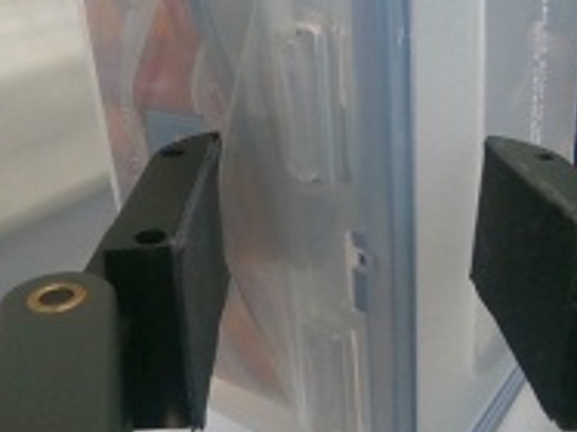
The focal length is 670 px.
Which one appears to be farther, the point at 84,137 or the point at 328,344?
the point at 84,137

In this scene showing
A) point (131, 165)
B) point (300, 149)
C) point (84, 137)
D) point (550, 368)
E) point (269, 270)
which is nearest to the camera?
point (550, 368)

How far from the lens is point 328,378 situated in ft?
0.425

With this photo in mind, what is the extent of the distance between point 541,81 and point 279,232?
0.091 meters

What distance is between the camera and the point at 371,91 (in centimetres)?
10.0

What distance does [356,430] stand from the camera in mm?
132

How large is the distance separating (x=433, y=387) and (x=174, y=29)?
88 millimetres

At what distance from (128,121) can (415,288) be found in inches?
2.89

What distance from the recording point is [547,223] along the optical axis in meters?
0.091

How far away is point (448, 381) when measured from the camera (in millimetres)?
146

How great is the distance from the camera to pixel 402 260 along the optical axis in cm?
10.9

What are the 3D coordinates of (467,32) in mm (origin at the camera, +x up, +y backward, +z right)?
(34, -123, 33)

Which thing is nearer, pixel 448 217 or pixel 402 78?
pixel 402 78

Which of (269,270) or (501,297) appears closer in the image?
(501,297)

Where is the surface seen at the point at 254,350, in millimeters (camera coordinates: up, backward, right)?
(-29, -145, -7)

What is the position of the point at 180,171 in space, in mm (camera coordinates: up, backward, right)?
(7, -102, -16)

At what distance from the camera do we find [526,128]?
0.548ft

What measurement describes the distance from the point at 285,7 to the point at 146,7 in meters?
0.039

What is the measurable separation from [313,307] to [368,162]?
1.33 inches

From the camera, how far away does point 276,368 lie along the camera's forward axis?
14.0 cm

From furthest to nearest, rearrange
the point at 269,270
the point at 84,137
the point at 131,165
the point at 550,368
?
the point at 84,137
the point at 131,165
the point at 269,270
the point at 550,368

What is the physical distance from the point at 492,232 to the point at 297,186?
3.3cm

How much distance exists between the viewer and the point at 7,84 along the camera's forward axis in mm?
337
